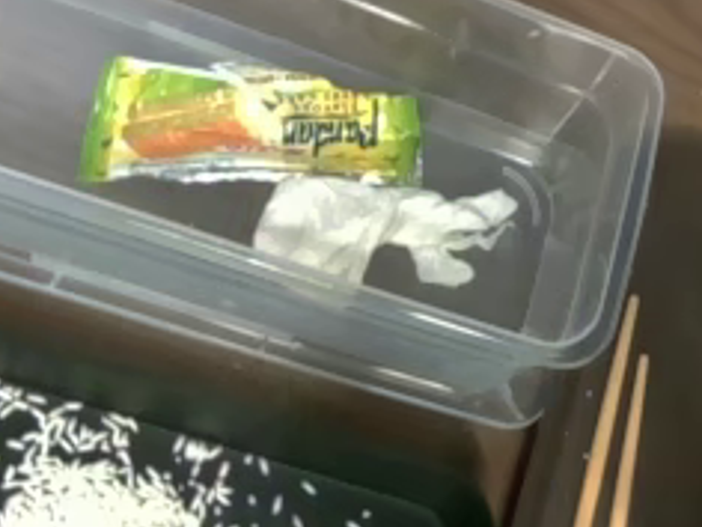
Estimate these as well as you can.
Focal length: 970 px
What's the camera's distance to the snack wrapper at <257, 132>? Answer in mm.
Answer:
approximately 428 mm
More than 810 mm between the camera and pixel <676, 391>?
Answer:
nope
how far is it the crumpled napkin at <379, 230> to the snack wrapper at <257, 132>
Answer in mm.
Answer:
approximately 69 mm
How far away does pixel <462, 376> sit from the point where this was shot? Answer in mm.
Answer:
approximately 384 mm
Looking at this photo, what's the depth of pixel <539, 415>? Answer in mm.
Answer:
approximately 409 mm
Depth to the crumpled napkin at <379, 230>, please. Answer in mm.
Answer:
approximately 409 mm
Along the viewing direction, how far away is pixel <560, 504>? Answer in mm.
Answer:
approximately 396 mm
